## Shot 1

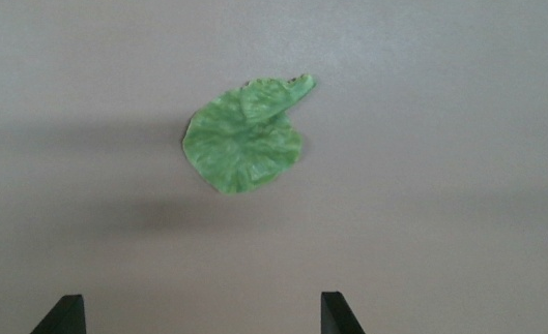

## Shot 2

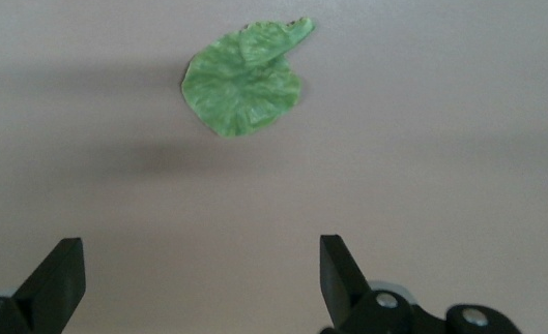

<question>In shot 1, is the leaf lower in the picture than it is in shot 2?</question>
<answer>yes</answer>
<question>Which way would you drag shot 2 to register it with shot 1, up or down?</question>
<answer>down</answer>
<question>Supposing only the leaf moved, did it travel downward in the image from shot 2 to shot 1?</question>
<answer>yes</answer>
